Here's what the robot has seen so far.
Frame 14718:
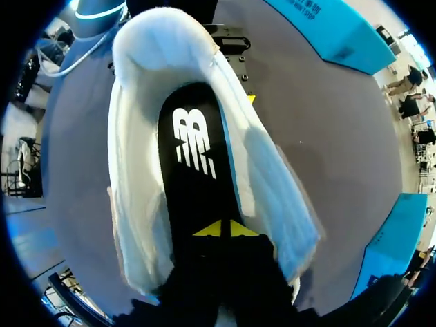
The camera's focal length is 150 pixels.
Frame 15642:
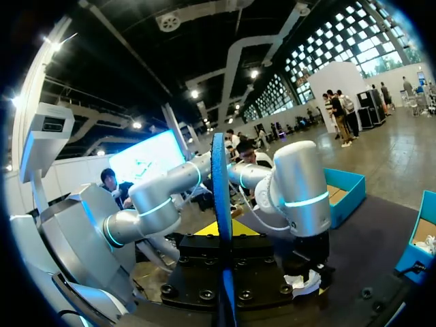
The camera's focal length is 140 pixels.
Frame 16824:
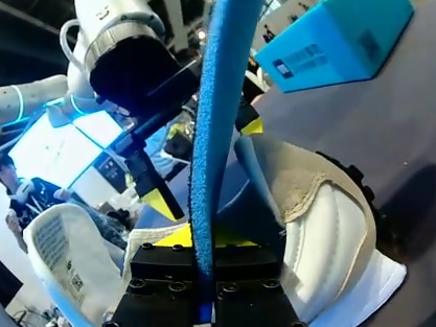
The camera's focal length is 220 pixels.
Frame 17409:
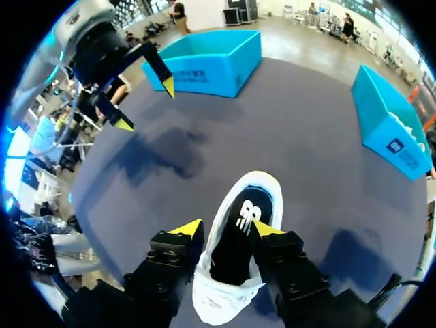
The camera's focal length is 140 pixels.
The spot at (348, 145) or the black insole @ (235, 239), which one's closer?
black insole @ (235, 239)
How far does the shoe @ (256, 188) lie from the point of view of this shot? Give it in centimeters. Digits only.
17.9
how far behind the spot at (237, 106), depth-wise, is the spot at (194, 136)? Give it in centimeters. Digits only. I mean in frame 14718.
3.4
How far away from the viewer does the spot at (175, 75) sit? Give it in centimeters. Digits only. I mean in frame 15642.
413.8
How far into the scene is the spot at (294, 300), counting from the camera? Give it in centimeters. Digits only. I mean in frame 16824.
7.7
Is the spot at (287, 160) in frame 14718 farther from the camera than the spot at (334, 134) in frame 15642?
no
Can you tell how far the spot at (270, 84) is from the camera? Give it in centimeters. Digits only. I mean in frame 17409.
39.4
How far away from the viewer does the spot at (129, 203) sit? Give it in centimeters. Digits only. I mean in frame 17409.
30.4
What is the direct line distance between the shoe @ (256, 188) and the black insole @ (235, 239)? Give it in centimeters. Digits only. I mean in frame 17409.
8.3
